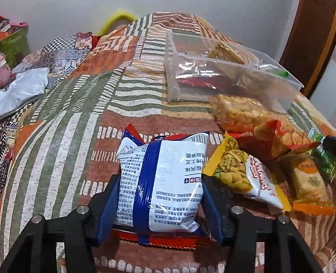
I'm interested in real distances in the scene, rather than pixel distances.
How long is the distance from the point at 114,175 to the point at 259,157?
15.2 centimetres

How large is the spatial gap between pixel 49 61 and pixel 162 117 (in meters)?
0.889

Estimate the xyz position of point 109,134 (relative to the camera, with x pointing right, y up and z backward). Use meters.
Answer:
(-0.068, 0.002, -0.184)

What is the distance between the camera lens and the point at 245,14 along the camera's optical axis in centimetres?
135.0

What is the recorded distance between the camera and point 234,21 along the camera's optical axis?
1420 millimetres

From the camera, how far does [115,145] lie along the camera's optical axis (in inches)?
6.93

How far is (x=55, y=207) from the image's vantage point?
0.397 ft

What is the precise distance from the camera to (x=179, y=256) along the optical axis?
98 mm

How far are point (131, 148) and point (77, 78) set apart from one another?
0.760ft

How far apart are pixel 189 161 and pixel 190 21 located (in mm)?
698

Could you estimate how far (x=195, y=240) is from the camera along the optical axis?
103mm

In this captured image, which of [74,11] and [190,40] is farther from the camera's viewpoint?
[74,11]

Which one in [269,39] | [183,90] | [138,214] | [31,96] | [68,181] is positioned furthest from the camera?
[269,39]

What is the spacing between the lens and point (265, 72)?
8.32 inches

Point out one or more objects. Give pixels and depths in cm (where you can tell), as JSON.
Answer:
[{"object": "clear smooth plastic bin", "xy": [231, 81]}, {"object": "glossy white-and-blue foil snack bag", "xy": [160, 185], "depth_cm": 10.4}, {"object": "matt woven patchwork blanket", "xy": [58, 135], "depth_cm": 16.5}]

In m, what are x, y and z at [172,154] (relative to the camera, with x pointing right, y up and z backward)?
(0.003, -0.013, -0.119)

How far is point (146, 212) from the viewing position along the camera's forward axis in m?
0.096

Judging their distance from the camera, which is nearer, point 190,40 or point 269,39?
point 190,40
